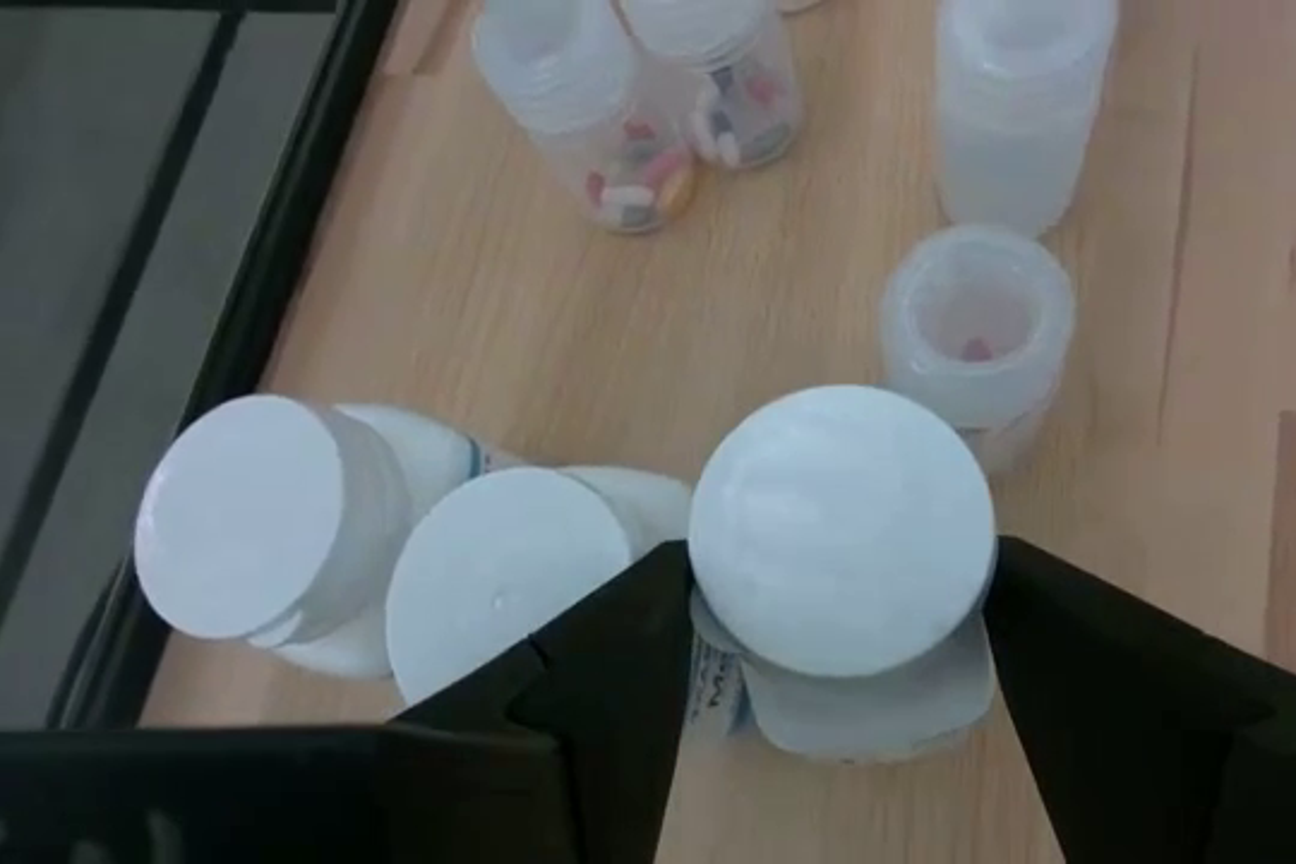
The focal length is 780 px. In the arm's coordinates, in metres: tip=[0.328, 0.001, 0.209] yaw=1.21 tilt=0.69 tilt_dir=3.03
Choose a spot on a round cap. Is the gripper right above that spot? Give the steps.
Round cap: pixel (841, 524)
Going straight down, the gripper lands at: (837, 576)
Error right in the picture ≈ 0.002 m
Error up in the picture ≈ 0.005 m
Picture right, in the arm's axes = (cos(yaw), sin(yaw)) = (cos(1.21), sin(1.21)) = (0.353, 0.936)
Picture up, in the arm's axes = (-sin(yaw), cos(yaw)) = (-0.936, 0.353)
Move = error right × picture right + error up × picture up = 0.002 × (0.353, 0.936) + 0.005 × (-0.936, 0.353) = (-0.004, 0.004) m
Goal = tip + move = (0.328, 0.001) + (-0.004, 0.004) = (0.324, 0.005) m
Distance to move = √((-0.004)² + 0.004²) = 0.006 m
Lined up (within 0.02 m)? 0.006 < 0.02, so yes
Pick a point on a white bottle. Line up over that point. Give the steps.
White bottle: pixel (291, 490)
Going straight down, the gripper lands at: (837, 576)
Error right in the picture ≈ -0.083 m
Error up in the picture ≈ 0.014 m
Picture right, in the arm's axes = (cos(yaw), sin(yaw)) = (cos(1.21), sin(1.21)) = (0.353, 0.936)
Picture up, in the arm's axes = (-sin(yaw), cos(yaw)) = (-0.936, 0.353)
Move = error right × picture right + error up × picture up = -0.083 × (0.353, 0.936) + 0.014 × (-0.936, 0.353) = (-0.042, -0.073) m
Goal = tip + move = (0.328, 0.001) + (-0.042, -0.073) = (0.286, -0.072) m
Distance to move = √((-0.042)² + (-0.073)²) = 0.084 m
Already lined up (within 0.02 m)? 0.084 ≥ 0.02, so no
